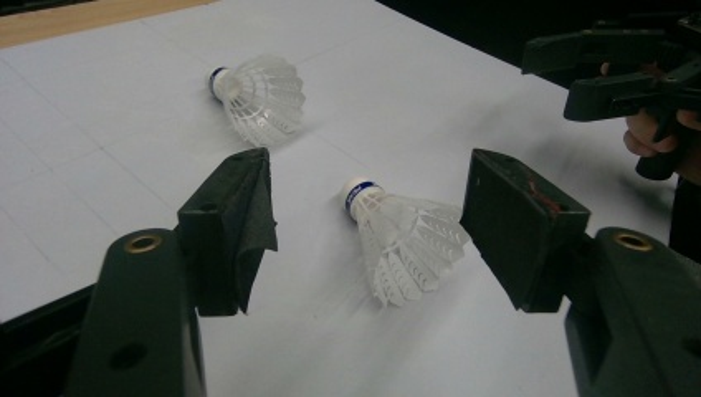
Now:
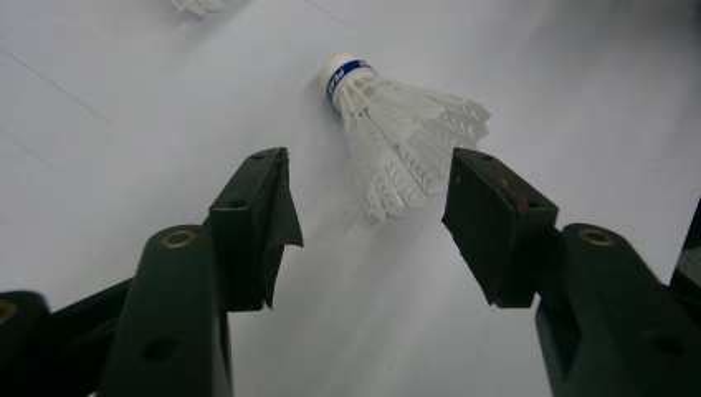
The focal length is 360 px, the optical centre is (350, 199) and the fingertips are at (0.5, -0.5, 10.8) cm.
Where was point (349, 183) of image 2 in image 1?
[358, 274]
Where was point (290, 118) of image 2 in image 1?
[312, 221]
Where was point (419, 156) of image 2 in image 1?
[416, 259]
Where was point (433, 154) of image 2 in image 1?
[429, 258]
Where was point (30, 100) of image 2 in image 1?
[115, 186]
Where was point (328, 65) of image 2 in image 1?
[348, 183]
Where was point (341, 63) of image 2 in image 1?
[359, 182]
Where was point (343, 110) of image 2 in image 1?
[358, 216]
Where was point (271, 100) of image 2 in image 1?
[300, 206]
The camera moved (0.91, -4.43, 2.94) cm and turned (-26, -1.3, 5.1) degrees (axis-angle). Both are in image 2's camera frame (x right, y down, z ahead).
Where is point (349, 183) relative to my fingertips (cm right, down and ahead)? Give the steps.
Same point in image 1: (358, 274)
Lens distortion: small
Corrected for the turn = (358, 274) rotated by (26, 1.3, -5.1) degrees = (366, 106)
Shift in y = 106 − 183 = -77 px
Pixels from centre = 106 − 199 = -93 px
Depth = (focal length × move down − pixels from centre × move ahead) / shift = (360 × (-4.43) − (-93) × 2.94) / (-77) = (-1594.8 − (-273.42)) / (-77) = -1321.38 / (-77) = 17.2 cm
Right of the camera = (x − centre x) × depth / focal length = (349 − 350) × 17.2 / 360 = 0.0 cm
Down from the camera = (y − centre y) × depth / focal length = (183 − 199) × 17.2 / 360 = -0.8 cm
Offset = (right, down, depth) − fingertips = (0.0, -0.8, 17.2) − (0.5, -0.5, 10.8) = (-0.5, -0.3, 6.4) cm
Between the fingers? no
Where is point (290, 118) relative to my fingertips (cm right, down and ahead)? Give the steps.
Same point in image 1: (312, 221)
Lens distortion: small
Corrected for the turn = (312, 221) rotated by (26, 1.3, -5.1) degrees = (312, 54)
Shift in y = 54 − 118 = -64 px
Pixels from centre = 54 − 199 = -145 px
Depth = (focal length × move down − pixels from centre × move ahead) / shift = (360 × (-4.43) − (-145) × 2.94) / (-64) = (-1594.8 − (-426.3)) / (-64) = -1168.5 / (-64) = 18.3 cm
Right of the camera = (x − centre x) × depth / focal length = (290 − 350) × 18.3 / 360 = -3.0 cm
Down from the camera = (y − centre y) × depth / focal length = (118 − 199) × 18.3 / 360 = -4.1 cm
Offset = (right, down, depth) − fingertips = (-3.0, -4.1, 18.3) − (0.5, -0.5, 10.8) = (-3.5, -3.6, 7.5) cm
Between the fingers? no
